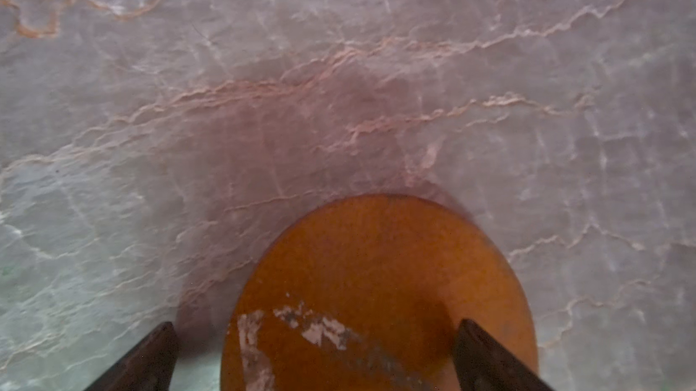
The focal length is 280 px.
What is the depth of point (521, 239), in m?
0.12
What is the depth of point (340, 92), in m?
0.11
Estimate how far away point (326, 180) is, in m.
0.11
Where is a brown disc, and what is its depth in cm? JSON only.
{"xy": [375, 267], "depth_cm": 8.9}
